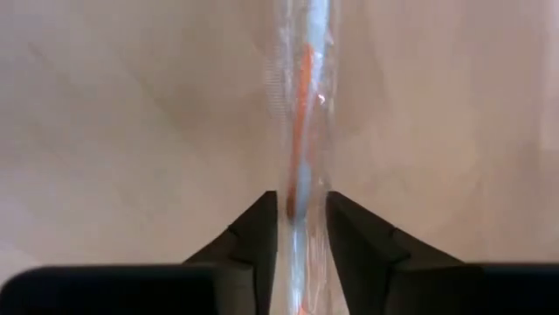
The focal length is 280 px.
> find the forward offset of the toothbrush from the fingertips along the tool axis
34mm
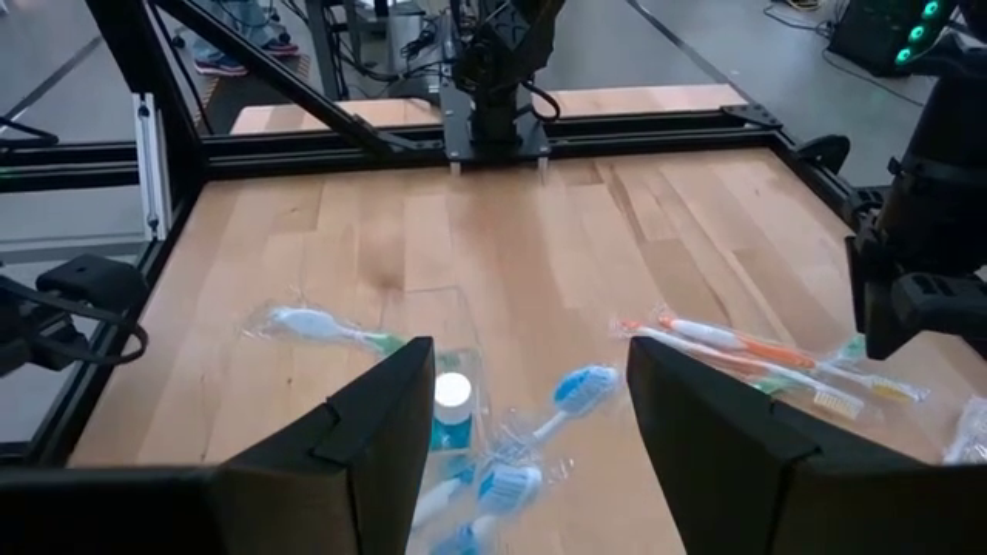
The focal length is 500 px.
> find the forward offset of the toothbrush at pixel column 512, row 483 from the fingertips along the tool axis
28mm
